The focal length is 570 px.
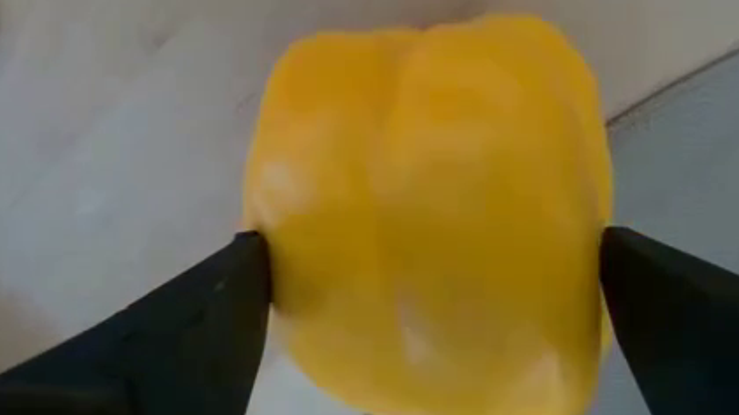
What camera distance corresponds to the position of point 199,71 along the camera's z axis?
5.60 inches

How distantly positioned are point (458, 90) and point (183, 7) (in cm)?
8.0

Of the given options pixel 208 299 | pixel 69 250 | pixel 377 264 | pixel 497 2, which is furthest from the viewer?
pixel 69 250

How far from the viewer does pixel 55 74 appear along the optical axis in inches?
5.64

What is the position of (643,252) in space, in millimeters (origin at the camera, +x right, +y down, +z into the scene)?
(44, 7, 92)

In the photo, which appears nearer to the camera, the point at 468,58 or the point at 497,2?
the point at 468,58

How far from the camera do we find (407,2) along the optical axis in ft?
0.433

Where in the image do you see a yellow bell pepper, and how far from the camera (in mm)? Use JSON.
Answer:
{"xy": [426, 211], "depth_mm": 93}

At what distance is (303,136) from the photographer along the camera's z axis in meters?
0.097

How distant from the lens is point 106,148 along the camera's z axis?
0.152 metres

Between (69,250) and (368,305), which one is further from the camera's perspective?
(69,250)

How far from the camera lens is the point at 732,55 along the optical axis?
0.128 metres

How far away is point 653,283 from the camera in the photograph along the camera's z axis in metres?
0.086

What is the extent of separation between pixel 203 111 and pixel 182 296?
0.262ft

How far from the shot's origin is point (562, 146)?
9.2 centimetres

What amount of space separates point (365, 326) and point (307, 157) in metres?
0.031

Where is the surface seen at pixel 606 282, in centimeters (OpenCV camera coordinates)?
(4.1, 1.3, 9.9)
